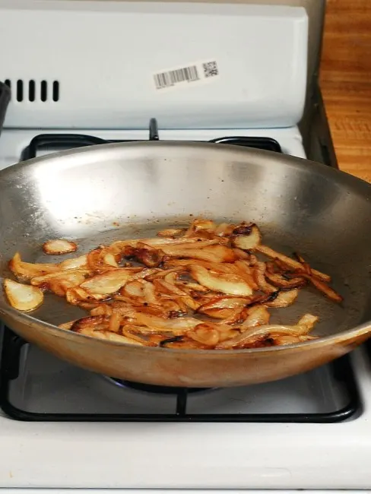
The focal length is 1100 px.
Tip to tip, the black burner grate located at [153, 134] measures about twenty-two centimetres.
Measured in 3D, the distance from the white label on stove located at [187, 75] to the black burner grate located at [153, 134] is seven centimetres.
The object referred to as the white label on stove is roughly six centimetres long.
